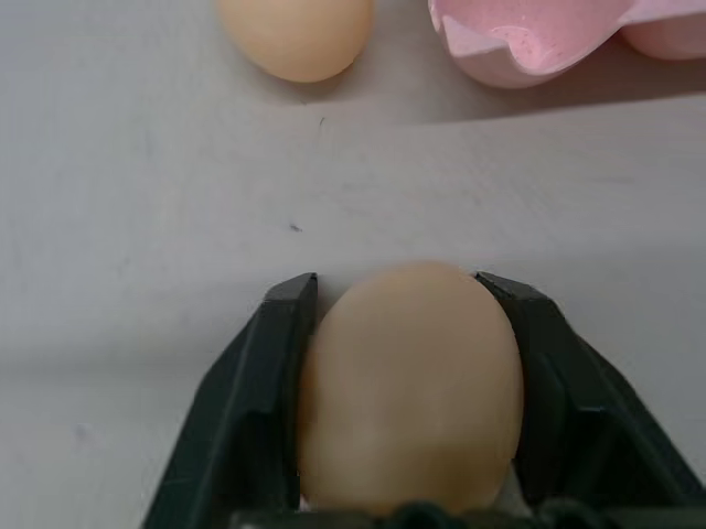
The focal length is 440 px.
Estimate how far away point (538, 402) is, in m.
0.07
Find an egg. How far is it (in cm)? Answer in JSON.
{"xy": [302, 41], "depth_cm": 10.0}
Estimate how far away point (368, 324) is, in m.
0.07
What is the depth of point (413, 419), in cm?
6.6
